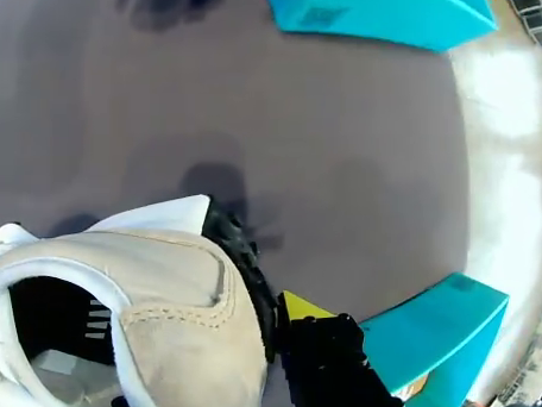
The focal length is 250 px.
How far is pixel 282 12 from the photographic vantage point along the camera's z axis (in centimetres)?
22.1

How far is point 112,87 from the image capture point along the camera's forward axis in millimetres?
213

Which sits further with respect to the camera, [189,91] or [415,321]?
[415,321]

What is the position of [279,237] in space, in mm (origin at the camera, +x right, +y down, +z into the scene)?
(10, 38, 281)

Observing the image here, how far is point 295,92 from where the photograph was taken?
26.2cm

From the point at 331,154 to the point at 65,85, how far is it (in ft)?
1.09

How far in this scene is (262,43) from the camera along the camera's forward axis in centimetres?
24.4

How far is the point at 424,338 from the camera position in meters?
0.25

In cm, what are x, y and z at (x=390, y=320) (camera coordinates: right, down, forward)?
(18.1, 17.5, 31.6)

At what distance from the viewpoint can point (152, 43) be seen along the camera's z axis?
0.22 metres

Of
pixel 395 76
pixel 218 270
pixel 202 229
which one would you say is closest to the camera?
pixel 218 270

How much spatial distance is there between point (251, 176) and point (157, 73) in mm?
156

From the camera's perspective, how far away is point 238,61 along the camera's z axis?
242 mm

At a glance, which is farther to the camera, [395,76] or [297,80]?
[395,76]

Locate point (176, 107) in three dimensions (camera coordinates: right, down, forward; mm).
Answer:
(-98, -100, 235)

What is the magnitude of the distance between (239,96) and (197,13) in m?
0.12

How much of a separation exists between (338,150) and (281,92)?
0.09 m

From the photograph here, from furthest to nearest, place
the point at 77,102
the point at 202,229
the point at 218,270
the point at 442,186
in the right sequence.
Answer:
the point at 442,186 → the point at 77,102 → the point at 202,229 → the point at 218,270

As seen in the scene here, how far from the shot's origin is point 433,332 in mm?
257

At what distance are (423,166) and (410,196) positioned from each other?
0.174ft

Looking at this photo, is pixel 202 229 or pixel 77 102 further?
pixel 77 102

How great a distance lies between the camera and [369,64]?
27.8 cm

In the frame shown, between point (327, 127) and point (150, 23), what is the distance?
246mm
